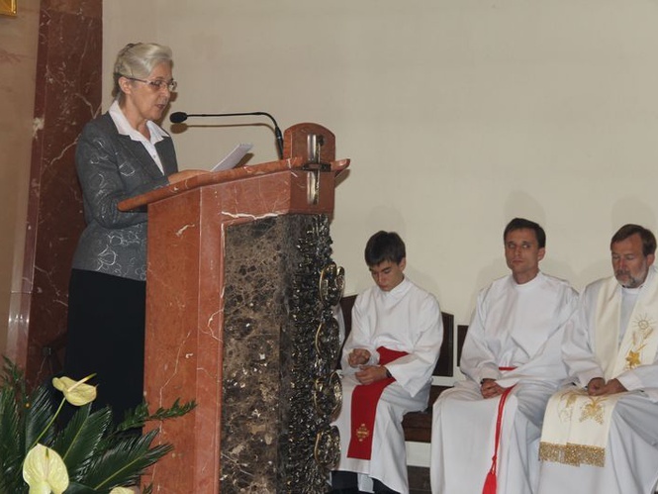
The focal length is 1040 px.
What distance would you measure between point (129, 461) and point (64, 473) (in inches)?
12.1

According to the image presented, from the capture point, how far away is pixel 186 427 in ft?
8.97

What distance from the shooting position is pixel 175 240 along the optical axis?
9.22 ft

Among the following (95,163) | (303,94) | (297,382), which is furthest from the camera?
(303,94)

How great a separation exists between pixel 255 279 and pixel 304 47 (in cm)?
486

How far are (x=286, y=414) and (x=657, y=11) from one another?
474 centimetres

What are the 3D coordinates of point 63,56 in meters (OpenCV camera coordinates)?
(-1.84, -1.32, 7.22)

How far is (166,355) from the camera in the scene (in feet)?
9.18

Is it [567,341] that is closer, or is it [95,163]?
[95,163]

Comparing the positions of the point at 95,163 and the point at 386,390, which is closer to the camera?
the point at 95,163

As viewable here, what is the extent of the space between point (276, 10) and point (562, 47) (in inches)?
81.5

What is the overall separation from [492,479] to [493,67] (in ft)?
8.90

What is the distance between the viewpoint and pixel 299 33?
291 inches

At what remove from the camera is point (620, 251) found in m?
5.95

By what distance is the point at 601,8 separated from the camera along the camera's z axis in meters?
6.61

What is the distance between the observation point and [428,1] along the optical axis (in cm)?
703

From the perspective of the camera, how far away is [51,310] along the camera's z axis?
705 centimetres

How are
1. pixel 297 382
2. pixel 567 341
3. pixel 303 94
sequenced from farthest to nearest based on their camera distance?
pixel 303 94 > pixel 567 341 > pixel 297 382

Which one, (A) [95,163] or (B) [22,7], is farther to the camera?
(B) [22,7]

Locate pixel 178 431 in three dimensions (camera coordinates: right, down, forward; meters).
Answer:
(-0.40, 0.49, 2.75)

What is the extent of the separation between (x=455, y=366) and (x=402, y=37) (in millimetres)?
2262

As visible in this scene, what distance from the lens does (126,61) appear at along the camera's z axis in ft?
11.5

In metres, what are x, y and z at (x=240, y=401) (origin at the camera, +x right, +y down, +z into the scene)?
(-0.23, 0.41, 2.73)
